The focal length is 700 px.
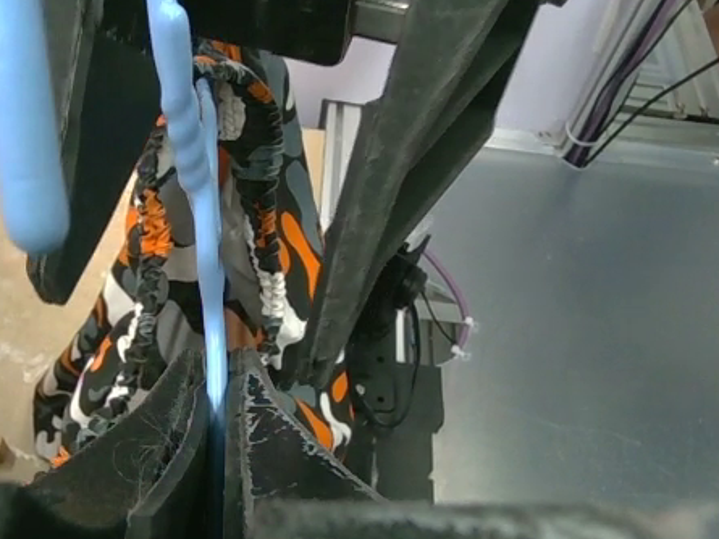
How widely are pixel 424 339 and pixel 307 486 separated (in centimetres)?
60.9

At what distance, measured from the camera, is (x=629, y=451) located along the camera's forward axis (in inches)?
25.89

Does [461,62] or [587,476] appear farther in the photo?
[587,476]

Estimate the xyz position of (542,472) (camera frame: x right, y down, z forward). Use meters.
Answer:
(0.153, 0.174, 0.630)

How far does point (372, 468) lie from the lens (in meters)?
0.582

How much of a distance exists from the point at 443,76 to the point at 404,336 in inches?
23.00

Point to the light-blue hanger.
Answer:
[186,96]

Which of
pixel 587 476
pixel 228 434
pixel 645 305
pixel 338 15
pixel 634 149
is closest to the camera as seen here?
pixel 228 434

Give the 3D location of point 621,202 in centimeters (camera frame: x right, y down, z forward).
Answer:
(29.5, -7.8, 84.3)

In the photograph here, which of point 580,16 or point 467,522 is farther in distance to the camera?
point 580,16

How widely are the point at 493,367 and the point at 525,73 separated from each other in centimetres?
35.9

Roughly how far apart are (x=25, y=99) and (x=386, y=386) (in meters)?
0.588

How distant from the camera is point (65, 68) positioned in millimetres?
106

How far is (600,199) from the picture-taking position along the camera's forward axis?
84.2cm

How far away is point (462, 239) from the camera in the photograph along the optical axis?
0.771m

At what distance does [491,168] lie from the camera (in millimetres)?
843

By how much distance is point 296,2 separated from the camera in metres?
0.150

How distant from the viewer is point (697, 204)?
864mm
